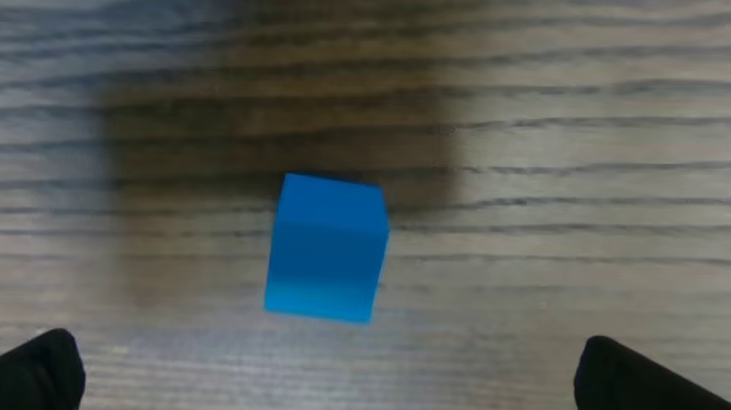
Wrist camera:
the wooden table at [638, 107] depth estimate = 12.5 cm
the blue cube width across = 2.5 cm
